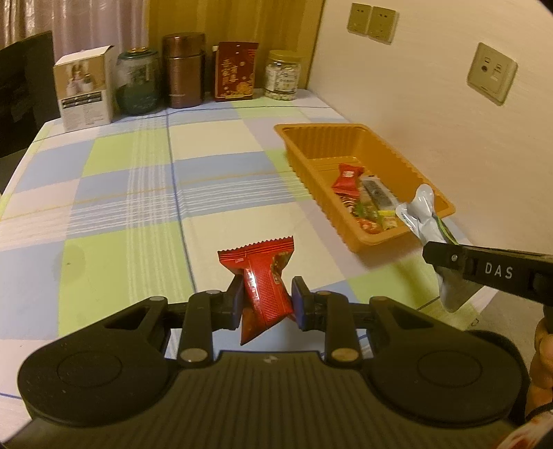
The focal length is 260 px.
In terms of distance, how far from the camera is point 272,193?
400mm

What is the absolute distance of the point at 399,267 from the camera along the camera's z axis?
324 mm

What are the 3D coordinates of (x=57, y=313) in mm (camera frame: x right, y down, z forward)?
(-246, 111, 210)

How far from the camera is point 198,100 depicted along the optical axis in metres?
0.605

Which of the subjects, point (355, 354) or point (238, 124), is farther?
point (238, 124)

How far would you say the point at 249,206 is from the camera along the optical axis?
37.4cm

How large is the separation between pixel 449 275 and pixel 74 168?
1.897 feet

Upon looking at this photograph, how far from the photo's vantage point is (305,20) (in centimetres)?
60.9

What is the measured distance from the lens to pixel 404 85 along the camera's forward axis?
0.453 m

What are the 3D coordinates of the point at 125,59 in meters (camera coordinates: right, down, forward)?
(-0.332, -0.368, 0.444)

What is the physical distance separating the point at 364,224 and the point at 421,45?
40.5cm

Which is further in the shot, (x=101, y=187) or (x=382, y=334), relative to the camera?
(x=101, y=187)

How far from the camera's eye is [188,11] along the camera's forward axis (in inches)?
19.11

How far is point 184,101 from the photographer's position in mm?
582

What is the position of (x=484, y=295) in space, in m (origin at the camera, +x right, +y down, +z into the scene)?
(0.349, 0.124, 0.296)

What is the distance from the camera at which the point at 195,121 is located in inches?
21.51

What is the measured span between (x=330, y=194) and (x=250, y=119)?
357mm

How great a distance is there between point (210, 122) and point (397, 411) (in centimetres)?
59.5

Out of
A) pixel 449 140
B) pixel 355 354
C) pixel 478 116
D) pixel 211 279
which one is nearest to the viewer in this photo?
pixel 355 354

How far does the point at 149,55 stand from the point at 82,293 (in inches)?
20.63

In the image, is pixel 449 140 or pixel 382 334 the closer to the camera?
pixel 382 334

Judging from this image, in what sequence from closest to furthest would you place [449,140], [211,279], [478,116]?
[211,279] < [478,116] < [449,140]

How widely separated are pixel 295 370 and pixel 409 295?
0.990 feet
